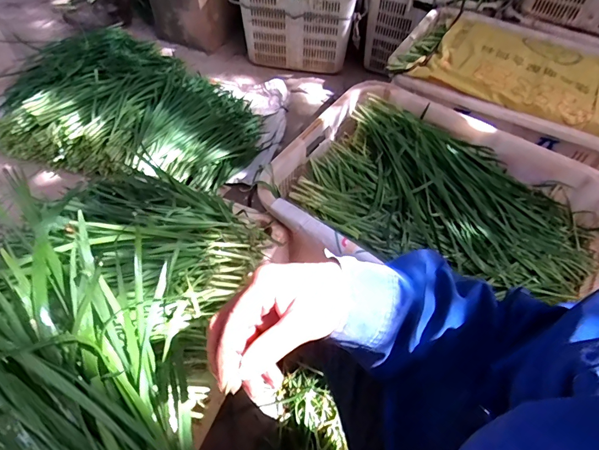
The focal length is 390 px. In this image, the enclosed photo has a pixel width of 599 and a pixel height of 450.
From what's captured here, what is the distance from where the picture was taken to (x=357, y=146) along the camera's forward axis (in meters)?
0.903

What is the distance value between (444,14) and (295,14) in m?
0.509

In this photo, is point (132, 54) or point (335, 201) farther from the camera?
point (132, 54)

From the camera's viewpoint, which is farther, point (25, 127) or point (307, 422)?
point (25, 127)

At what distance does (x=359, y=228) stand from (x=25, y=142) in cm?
107.9

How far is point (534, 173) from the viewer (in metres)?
0.873

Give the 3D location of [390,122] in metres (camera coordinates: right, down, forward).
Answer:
(0.210, -0.236, 0.891)

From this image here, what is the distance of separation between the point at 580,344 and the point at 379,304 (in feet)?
0.442

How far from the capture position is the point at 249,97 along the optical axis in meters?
1.450

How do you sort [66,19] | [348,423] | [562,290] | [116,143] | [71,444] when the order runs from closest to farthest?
[71,444]
[348,423]
[562,290]
[116,143]
[66,19]

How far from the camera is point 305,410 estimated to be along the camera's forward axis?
2.696 ft

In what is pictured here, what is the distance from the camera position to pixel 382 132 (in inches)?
34.41

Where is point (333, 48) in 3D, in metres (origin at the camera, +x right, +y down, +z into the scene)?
(0.132, -0.672, 1.483)

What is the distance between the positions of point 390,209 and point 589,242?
1.498 ft

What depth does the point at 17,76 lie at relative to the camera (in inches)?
56.47

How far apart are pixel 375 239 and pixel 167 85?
866mm

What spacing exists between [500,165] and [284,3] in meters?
0.939

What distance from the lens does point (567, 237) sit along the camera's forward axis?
0.834m

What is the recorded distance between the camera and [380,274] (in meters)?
0.326

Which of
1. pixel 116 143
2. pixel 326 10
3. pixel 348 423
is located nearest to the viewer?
pixel 348 423

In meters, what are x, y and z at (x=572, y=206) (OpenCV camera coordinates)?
(0.628, -0.042, 0.882)

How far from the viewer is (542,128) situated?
0.920 m

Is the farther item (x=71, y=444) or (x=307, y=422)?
(x=307, y=422)
